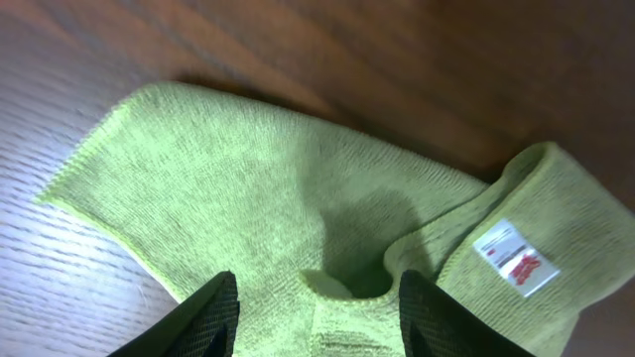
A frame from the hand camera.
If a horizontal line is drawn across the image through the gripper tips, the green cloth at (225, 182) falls above it.
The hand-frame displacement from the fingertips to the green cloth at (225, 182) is 3.9 centimeters to the left, 1.0 centimeters up and 5.5 centimeters forward.
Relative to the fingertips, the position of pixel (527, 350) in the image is lower.
